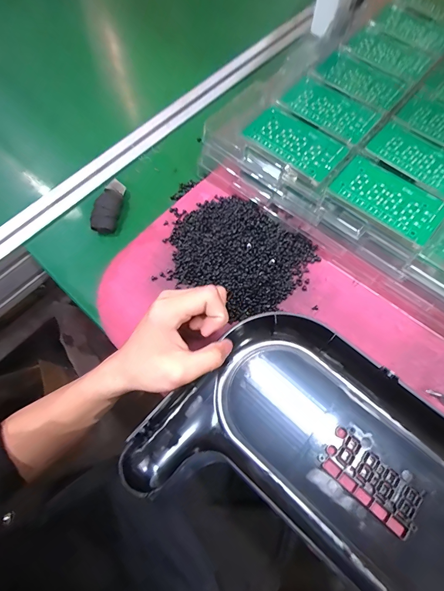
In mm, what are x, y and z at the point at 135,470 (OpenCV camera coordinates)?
(-73, 148, 274)

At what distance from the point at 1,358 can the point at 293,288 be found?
1.053 m

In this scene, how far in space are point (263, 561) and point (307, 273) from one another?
1.221ft

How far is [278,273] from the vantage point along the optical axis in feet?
1.151

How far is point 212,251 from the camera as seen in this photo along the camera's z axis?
1.155 feet

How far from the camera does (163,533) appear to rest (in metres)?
0.429

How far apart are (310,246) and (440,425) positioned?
21.1cm

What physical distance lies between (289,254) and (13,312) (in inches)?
37.49

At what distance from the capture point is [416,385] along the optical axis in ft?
1.023

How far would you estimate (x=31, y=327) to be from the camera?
40.96 inches

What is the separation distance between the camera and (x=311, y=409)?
0.302 m

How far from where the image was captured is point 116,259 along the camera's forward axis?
0.377 metres

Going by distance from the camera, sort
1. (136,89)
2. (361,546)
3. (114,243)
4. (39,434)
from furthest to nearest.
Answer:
1. (136,89)
2. (114,243)
3. (39,434)
4. (361,546)

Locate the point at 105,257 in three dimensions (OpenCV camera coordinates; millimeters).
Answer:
(-138, -45, 387)

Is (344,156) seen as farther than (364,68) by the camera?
No

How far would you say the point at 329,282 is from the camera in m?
0.356

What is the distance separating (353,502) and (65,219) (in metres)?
0.429

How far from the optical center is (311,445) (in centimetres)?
28.9

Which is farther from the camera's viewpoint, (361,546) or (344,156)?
(344,156)

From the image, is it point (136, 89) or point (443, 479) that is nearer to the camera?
point (443, 479)

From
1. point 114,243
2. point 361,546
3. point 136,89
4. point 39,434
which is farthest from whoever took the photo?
point 136,89

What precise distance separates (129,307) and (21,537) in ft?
0.953

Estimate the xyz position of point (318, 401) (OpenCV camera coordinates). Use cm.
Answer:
(9.0, 9.9, 30.4)
